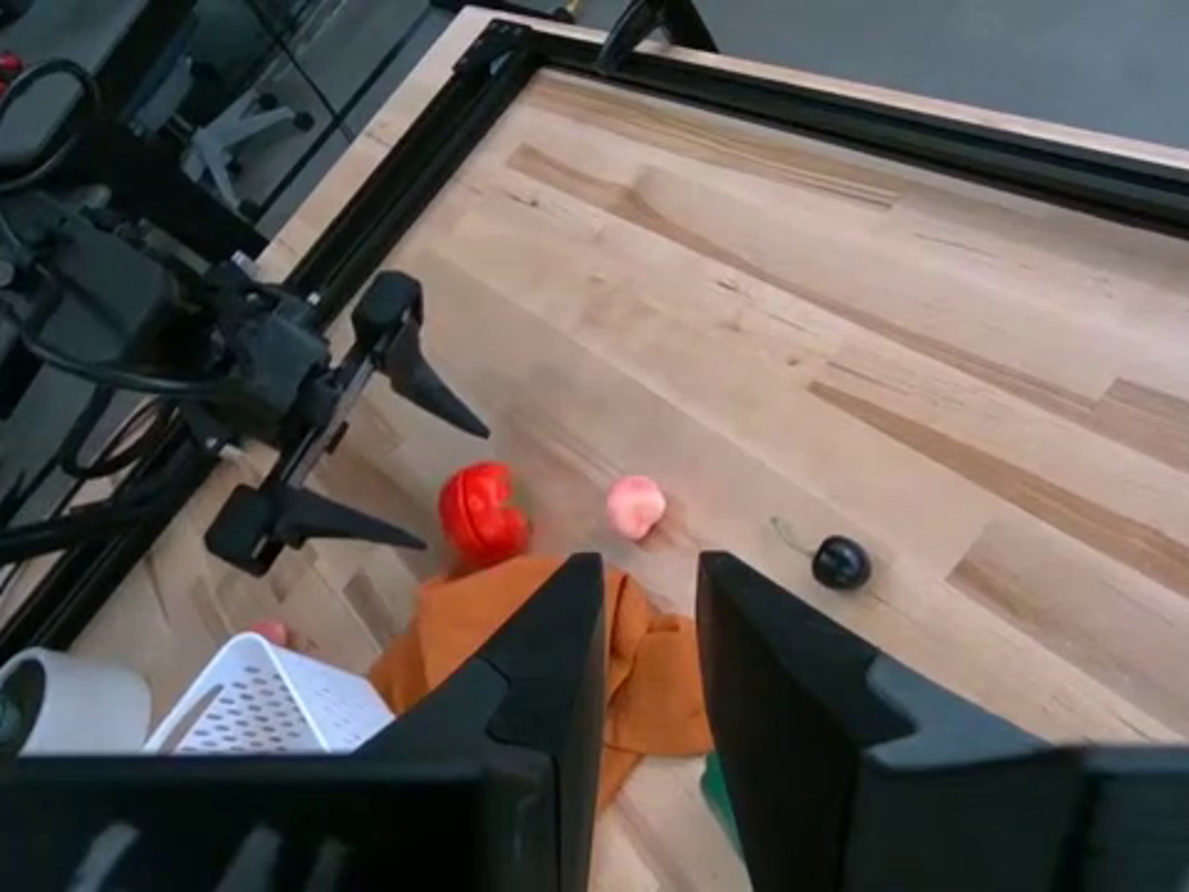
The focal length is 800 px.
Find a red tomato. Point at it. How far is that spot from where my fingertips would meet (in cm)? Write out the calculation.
Where the fingertips would meet: pixel (661, 583), depth ≈ 10.9 cm
Red tomato: pixel (481, 521), depth ≈ 44.0 cm
Forward = object depth − fingertip depth = 44.0 − 10.9 = 33.1 cm
Right of the fingertips ≈ -6.6 cm
Down from the fingertips ≈ 2.3 cm
Straight-line distance = √(forward² + right² + down²) = √(33.1² + (-6.6)² + 2.3²) = 33.8 cm
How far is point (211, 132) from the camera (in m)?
2.931
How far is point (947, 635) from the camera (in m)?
0.332
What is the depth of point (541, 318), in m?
0.545
